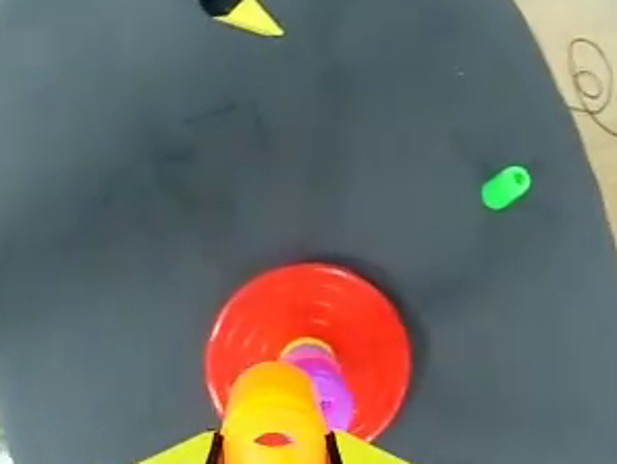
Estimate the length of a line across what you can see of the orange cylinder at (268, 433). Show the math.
Actual span: about 2.7 cm
Opposite edges: (223, 433), (325, 433)
Span in the image = 325 - 223 = 102 px
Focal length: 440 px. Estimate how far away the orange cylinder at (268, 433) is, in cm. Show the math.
Depth = focal length * actual span / span in the image = 440 * 2.7 / 102 = 11.6 cm
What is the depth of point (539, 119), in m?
0.38
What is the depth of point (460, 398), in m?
0.36
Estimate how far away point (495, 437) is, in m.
0.36
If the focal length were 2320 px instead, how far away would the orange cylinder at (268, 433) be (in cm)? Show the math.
Depth = focal length * actual span / span in the image = 2320 * 2.7 / 102 = 61.4 cm
